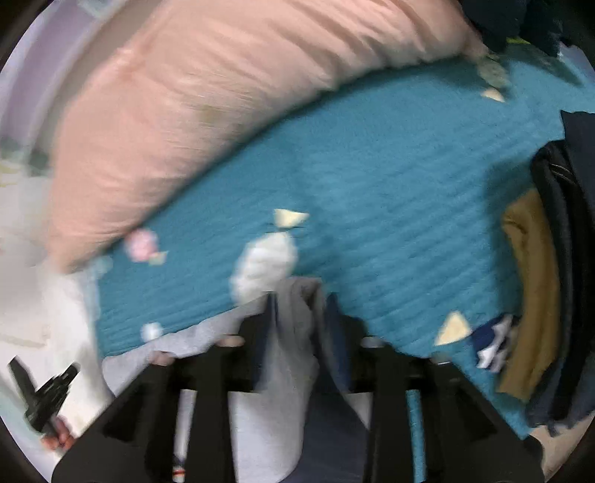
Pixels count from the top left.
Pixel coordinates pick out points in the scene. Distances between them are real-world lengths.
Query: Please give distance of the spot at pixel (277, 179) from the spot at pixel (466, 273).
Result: 0.262 m
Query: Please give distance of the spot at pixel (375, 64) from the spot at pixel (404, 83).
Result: 0.064 m
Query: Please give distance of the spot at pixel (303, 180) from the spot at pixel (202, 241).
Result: 0.175 m
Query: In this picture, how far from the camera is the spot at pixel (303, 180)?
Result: 0.289 m
